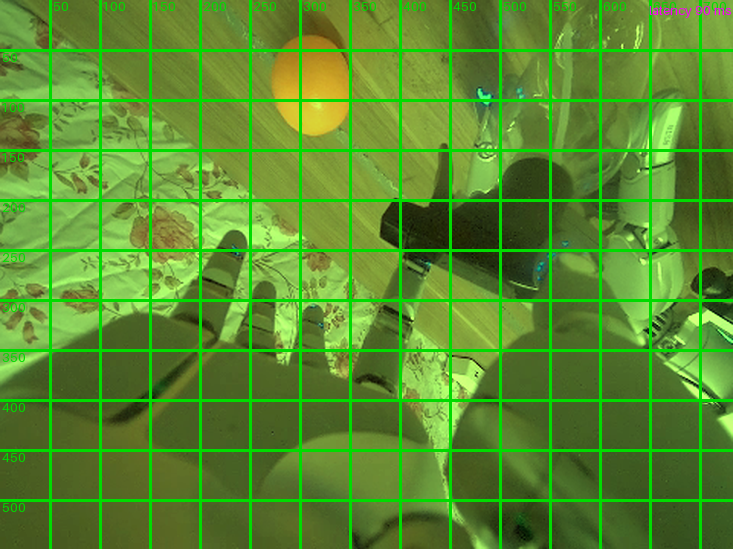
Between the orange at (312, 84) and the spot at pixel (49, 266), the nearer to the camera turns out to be the orange at (312, 84).
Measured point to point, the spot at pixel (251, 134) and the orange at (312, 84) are 0.21 metres apart.
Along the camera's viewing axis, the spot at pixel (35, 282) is 0.40 metres out.
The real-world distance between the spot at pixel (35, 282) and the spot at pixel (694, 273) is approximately 0.76 metres.
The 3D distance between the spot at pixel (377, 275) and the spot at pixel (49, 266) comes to 0.49 metres.
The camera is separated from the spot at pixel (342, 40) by 0.31 metres.
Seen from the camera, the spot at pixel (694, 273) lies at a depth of 0.39 metres.
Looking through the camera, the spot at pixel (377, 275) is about 0.67 metres away.
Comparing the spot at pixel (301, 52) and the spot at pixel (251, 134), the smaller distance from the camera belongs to the spot at pixel (301, 52).
